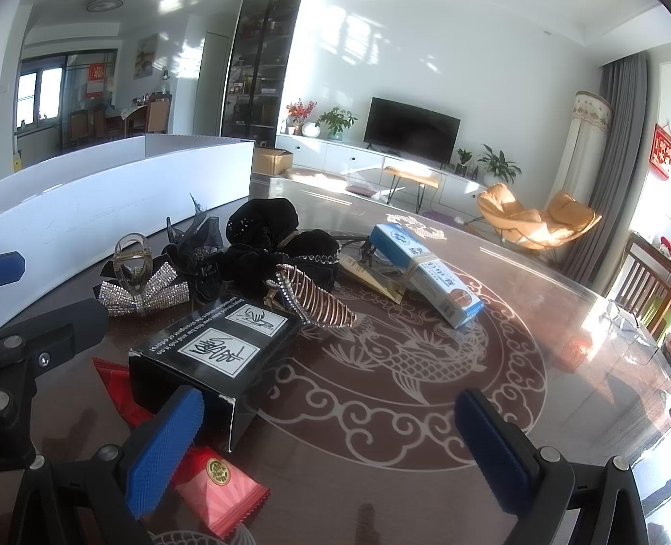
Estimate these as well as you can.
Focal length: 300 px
Query: Quick one: depth of the point at (377, 103)?
Result: Roughly 263 cm from the viewpoint.
Query: Does the point at (361, 127) appear deeper in the image than the point at (525, 196)? Reply YES or NO.
Result: YES
Query: From the viewpoint of this shot, is the point at (153, 163) under 70 cm away? Reply YES or NO.
Result: YES
Query: Could you figure out which of the point at (228, 522) and the point at (548, 219) is farther away?
Result: The point at (548, 219) is farther.
Query: From this vantage point, how far off is the point at (230, 417)?
Result: That's 10 cm.
Query: What's the as-the-crow-flies distance from the point at (230, 417) to the point at (153, 163)?
Result: Roughly 31 cm in a straight line.
Query: In the actual world, the point at (525, 196) is how far from the point at (228, 522)?
Result: roughly 315 cm
